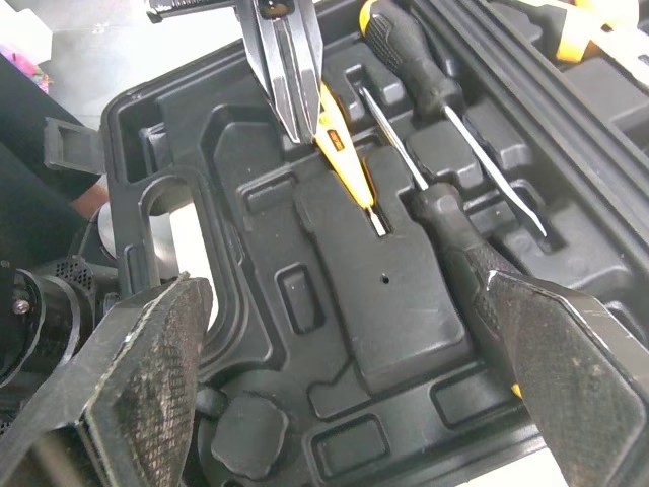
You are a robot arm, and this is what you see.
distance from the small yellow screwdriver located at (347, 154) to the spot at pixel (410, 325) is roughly 0.083m
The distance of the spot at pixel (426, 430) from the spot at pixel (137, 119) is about 0.216m.
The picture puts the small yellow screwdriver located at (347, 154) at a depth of 0.183m.
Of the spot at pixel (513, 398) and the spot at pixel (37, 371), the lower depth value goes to the spot at pixel (513, 398).
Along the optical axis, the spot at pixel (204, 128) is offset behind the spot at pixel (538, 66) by 0.039m.
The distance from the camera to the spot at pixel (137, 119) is 0.226m.
